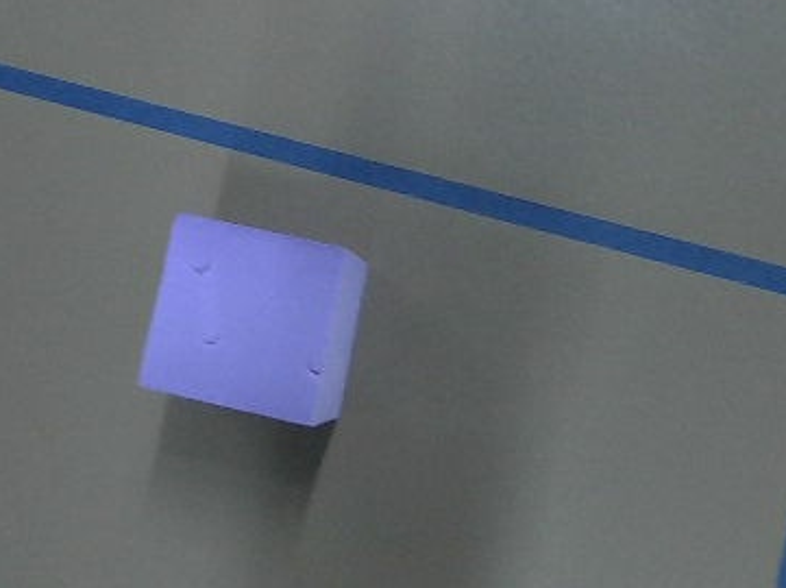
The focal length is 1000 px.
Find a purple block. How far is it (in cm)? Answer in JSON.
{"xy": [253, 325], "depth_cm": 33.5}
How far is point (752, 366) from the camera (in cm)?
37.5
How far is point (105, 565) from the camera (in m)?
0.392
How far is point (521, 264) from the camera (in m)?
0.388
